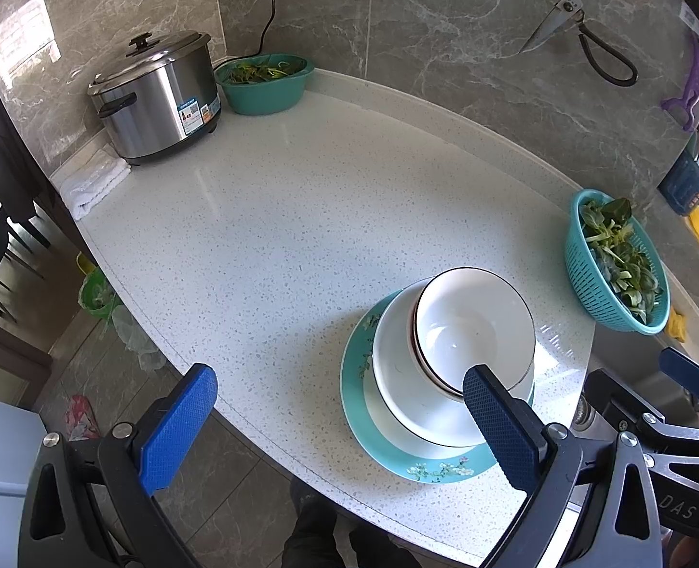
Query: Find the steel rice cooker and give the pixel.
Result: column 156, row 102
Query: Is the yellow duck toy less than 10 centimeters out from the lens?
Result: Yellow duck toy not visible
Query: Assess if the spot at pixel column 469, row 48 is at a larger distance from the camera than the spot at pixel column 178, row 435.
Result: Yep
Query: Given the spot at pixel column 440, row 102 and the spot at pixel column 514, row 256, return the one closer to the camera.
Result: spot at pixel column 514, row 256
